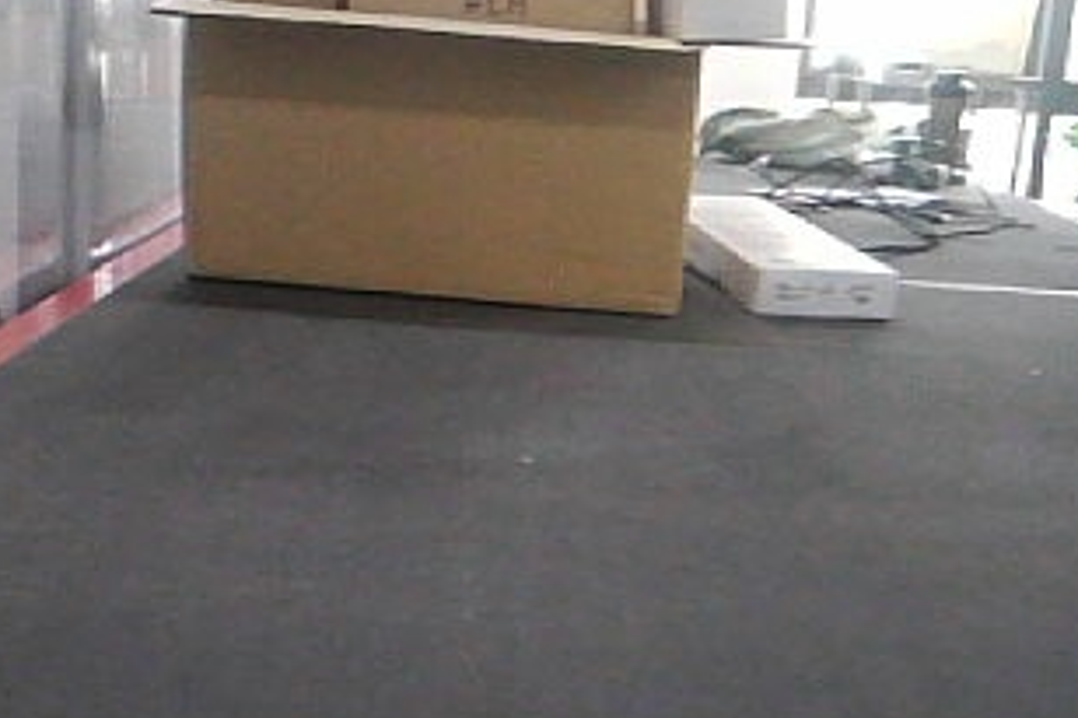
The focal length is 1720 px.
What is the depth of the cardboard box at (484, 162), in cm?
149.3
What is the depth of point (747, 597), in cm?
82.6
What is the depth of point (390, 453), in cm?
103.1
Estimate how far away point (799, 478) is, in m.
1.05
